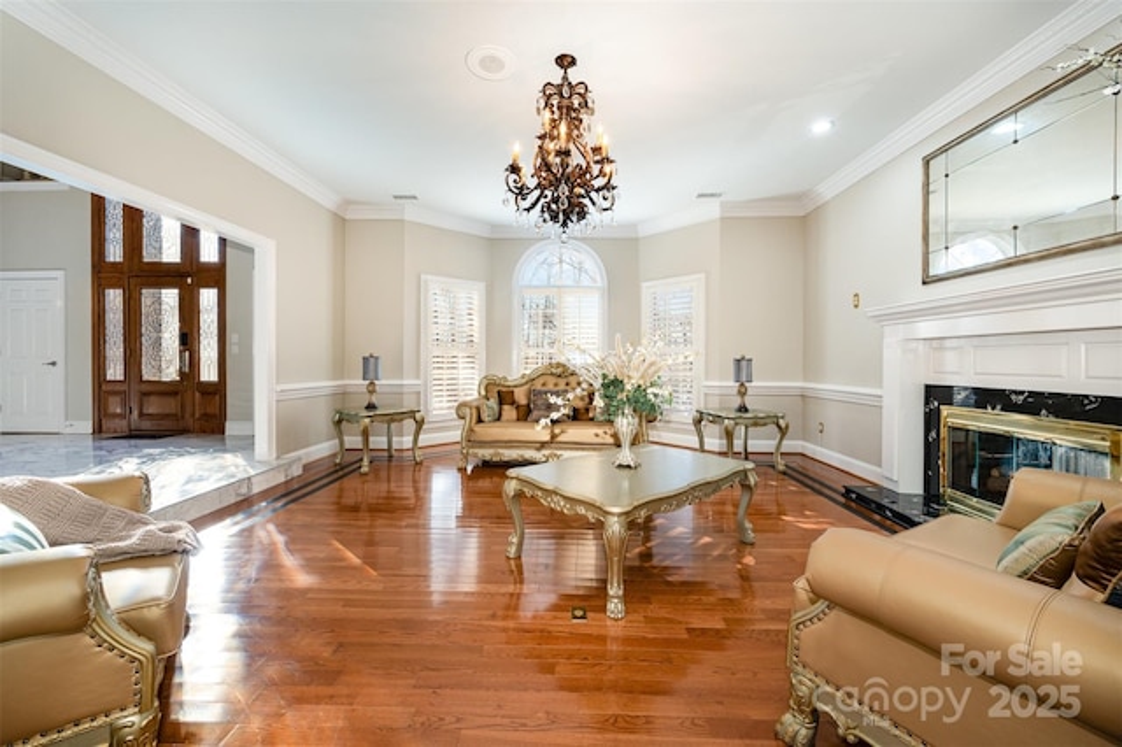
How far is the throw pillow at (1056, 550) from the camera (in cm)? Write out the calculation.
Edge pixels: (1084, 501), (1039, 584)
Physical size ≈ 24.5 cm
Size in the image = √((1084 − 1039)² + (584 − 501)²) = 94 px
Focal length ≈ 500 px
Depth = focal length × physical size ÷ size in the image = 500 × 24.5 ÷ 94 = 130.3 cm
